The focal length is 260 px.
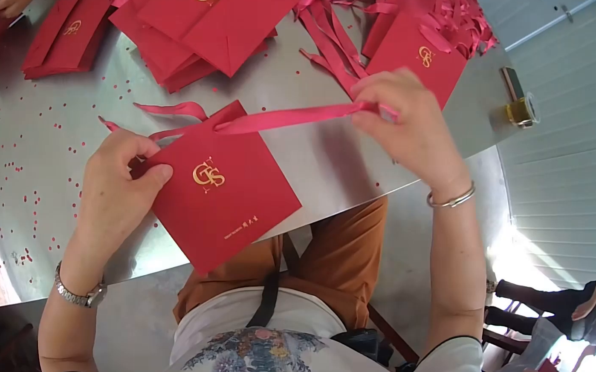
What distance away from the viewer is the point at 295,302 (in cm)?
38.7

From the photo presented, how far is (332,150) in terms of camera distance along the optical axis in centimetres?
42.9

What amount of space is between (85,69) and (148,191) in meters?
0.224

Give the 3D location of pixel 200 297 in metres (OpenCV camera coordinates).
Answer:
(-0.160, 0.190, 0.390)

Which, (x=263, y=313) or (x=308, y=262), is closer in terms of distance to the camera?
(x=263, y=313)

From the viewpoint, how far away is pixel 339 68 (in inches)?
13.00

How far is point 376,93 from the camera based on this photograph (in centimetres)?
22.2

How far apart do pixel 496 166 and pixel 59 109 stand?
2355mm

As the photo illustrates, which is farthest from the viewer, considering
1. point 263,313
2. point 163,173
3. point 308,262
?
point 308,262

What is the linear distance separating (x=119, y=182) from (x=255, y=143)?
0.143 m

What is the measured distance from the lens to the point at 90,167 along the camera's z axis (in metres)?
0.170

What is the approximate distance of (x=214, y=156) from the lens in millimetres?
260

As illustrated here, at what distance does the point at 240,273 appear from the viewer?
1.372ft

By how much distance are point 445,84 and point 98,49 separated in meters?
0.529

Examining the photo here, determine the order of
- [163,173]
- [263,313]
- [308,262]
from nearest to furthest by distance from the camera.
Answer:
1. [163,173]
2. [263,313]
3. [308,262]

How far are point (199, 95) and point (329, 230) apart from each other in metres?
0.360

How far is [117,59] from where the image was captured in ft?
0.866

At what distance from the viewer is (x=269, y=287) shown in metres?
0.397

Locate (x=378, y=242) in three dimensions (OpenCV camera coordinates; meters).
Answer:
(0.172, 0.118, 0.527)

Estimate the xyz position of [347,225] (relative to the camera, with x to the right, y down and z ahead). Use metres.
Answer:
(0.102, 0.080, 0.528)

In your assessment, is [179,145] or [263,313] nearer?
[179,145]

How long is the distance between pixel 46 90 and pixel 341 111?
417mm
